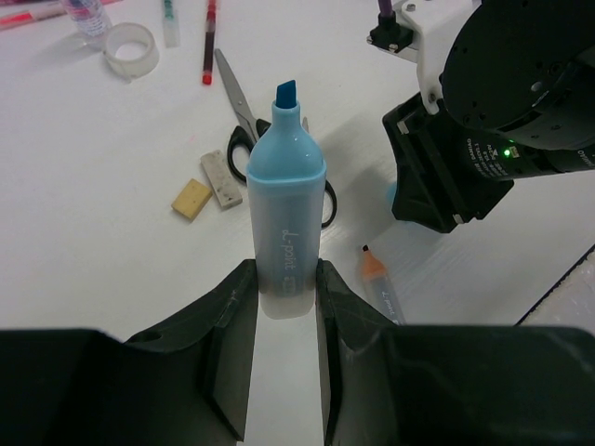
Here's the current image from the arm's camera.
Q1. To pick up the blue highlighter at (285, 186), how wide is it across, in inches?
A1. 0.9 inches.

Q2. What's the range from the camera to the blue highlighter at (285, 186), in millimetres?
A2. 102 millimetres.

